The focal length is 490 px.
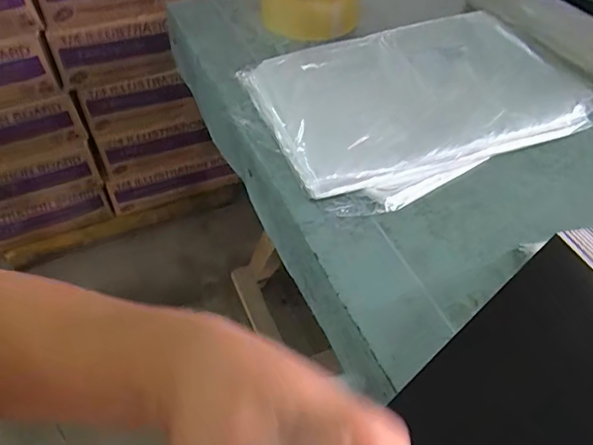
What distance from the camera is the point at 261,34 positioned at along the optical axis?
0.702 metres

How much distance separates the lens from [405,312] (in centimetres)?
37.9

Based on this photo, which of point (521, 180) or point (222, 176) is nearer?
point (521, 180)

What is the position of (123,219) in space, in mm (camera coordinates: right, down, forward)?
(-523, -7, 1487)

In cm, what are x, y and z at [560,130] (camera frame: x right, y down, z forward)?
(29.0, -10.1, 53.2)

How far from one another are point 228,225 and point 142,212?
32.2cm

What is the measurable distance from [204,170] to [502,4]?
93.0 centimetres

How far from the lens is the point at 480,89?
0.559 metres

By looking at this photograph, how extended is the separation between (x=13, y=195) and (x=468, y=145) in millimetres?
1162

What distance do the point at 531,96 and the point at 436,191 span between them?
7.72 inches

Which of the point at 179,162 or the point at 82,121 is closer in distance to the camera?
the point at 82,121

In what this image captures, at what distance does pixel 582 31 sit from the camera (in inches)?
24.46

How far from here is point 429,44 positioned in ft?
2.066

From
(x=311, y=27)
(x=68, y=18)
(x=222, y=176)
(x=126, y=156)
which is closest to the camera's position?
(x=311, y=27)

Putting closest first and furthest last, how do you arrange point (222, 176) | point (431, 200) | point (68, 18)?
point (431, 200)
point (68, 18)
point (222, 176)

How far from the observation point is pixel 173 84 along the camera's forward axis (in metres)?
1.258

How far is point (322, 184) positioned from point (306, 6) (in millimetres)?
324

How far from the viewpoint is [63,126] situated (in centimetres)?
118.7

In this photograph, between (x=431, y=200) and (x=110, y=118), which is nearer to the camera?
(x=431, y=200)

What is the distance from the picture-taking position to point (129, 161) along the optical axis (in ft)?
4.314

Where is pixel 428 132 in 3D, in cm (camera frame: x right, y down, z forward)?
(13.4, -9.2, 49.6)

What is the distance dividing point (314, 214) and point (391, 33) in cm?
33.7

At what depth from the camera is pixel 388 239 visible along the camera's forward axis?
1.416 feet
